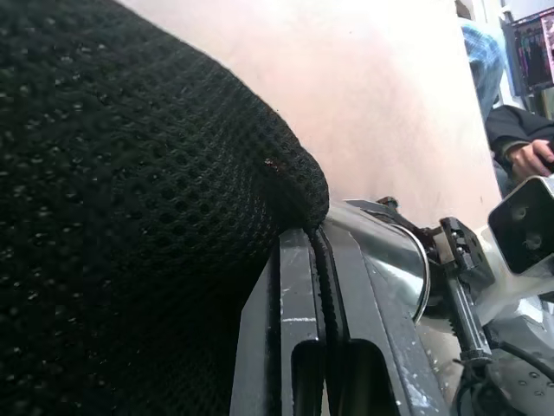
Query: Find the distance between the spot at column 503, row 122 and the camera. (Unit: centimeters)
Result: 90.6cm.
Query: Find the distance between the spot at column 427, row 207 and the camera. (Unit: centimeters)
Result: 32.3cm.
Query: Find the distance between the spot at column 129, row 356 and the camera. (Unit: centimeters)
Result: 7.1cm.
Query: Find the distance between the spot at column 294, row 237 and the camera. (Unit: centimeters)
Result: 8.0cm.
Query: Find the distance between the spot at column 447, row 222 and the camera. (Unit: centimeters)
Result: 18.0cm.
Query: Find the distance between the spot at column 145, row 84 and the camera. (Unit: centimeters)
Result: 7.0cm.
